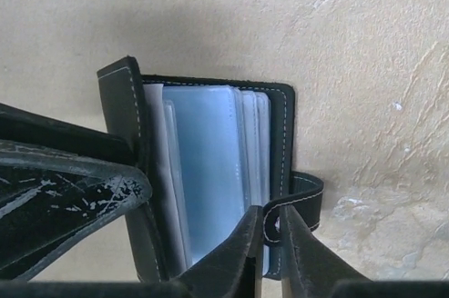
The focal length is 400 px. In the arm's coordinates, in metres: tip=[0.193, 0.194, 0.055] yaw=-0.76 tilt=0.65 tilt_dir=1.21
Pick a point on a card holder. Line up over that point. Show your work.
Card holder: pixel (295, 188)
Going straight down, the gripper lands at: (297, 178)
Gap right in the picture ≈ -0.001 m
Gap up in the picture ≈ -0.005 m
Picture right, in the arm's axes = (cos(yaw), sin(yaw)) = (cos(-0.76), sin(-0.76)) = (0.725, -0.689)
Picture up, in the arm's axes = (-sin(yaw), cos(yaw)) = (0.689, 0.725)
Move = gap right × picture right + gap up × picture up = -0.001 × (0.725, -0.689) + (-0.005) × (0.689, 0.725) = (-0.004, -0.003) m
New position = tip + move = (0.193, 0.194) + (-0.004, -0.003) = (0.189, 0.191) m
Length of the move = √((-0.004)² + (-0.003)²) = 0.005 m
Lined up already (within 0.02 m)? 0.005 < 0.02, so yes
